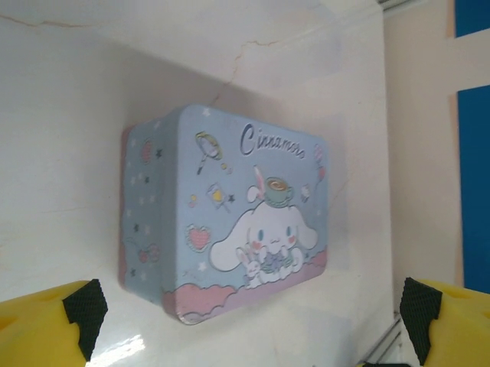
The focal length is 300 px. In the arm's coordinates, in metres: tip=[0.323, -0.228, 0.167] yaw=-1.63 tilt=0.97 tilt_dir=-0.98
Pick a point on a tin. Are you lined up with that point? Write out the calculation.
Tin: pixel (230, 222)
Where the gripper would land if lowered vertically: (73, 252)
Gap right in the picture ~ 0.068 m
Gap up in the picture ~ 0.018 m
Picture right, in the arm's axes = (cos(yaw), sin(yaw)) = (cos(-1.63), sin(-1.63)) = (-0.059, -0.998)
Picture up, in the arm's axes = (-sin(yaw), cos(yaw)) = (0.998, -0.059)
Move = gap right * picture right + gap up * picture up = 0.068 * (-0.059, -0.998) + 0.018 * (0.998, -0.059) = (0.014, -0.069) m
New position = tip + move = (0.323, -0.228) + (0.014, -0.069) = (0.337, -0.297) m
Length of the move = sqrt(0.014**2 + (-0.069)**2) = 0.070 m
Lined up (within 0.02 m)? 0.070 >= 0.02, so no
